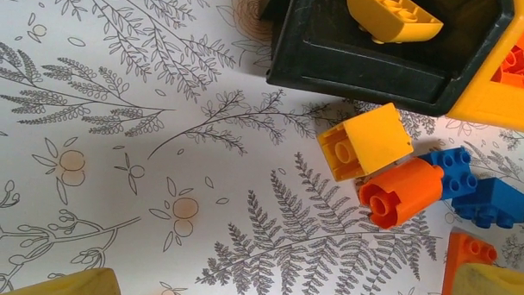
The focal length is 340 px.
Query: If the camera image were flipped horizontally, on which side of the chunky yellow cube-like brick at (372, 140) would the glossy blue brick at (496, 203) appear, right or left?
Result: left
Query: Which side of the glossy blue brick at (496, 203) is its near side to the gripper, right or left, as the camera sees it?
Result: left
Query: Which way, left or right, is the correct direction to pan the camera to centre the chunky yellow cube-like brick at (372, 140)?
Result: right
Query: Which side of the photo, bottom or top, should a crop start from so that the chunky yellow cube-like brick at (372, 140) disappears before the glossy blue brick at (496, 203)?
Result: top
